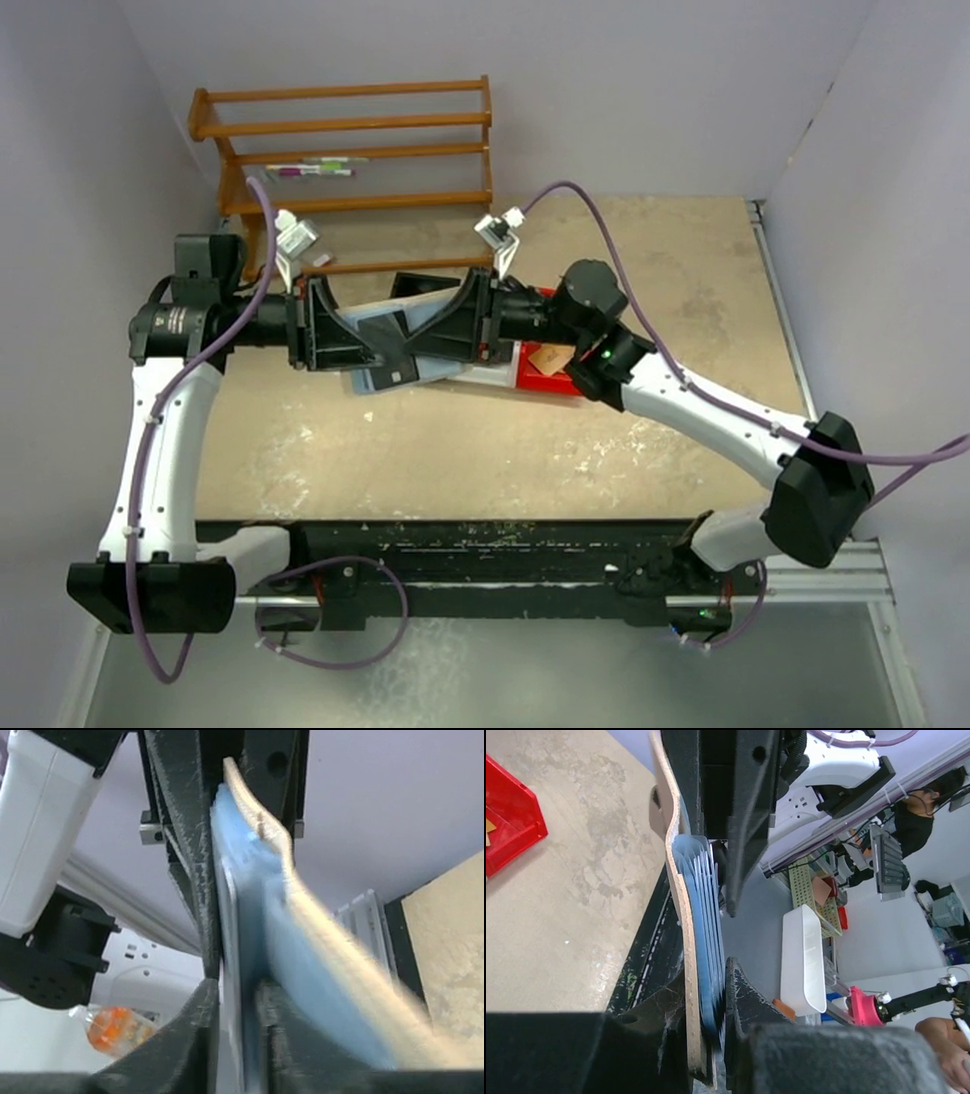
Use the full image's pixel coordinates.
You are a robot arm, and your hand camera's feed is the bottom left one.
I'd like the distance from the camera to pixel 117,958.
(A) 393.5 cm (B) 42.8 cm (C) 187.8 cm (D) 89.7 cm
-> (B)
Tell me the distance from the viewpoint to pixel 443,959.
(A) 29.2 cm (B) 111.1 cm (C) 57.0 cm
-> (C)
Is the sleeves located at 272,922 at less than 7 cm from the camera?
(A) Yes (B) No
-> (B)
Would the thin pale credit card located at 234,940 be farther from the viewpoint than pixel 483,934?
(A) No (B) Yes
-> (A)
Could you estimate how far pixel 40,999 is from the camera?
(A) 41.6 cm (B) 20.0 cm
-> (A)
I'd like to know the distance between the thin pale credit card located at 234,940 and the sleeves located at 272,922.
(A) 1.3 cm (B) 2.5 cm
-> (A)
